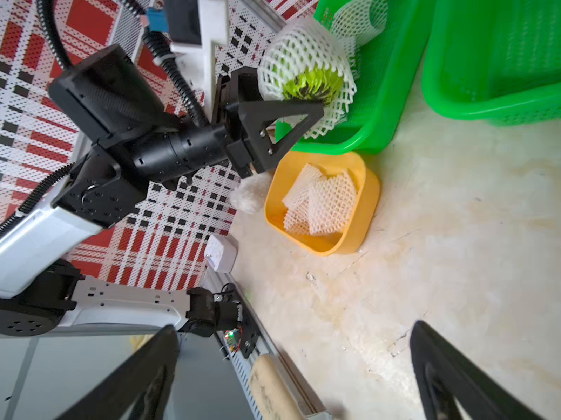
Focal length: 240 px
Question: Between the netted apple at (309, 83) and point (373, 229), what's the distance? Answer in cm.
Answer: 24.4 centimeters

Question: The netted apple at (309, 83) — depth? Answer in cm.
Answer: 21.4 centimeters

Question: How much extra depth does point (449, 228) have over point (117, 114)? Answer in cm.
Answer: 7.0 centimeters

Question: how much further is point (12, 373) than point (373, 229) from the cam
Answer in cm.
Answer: 32.8 centimeters

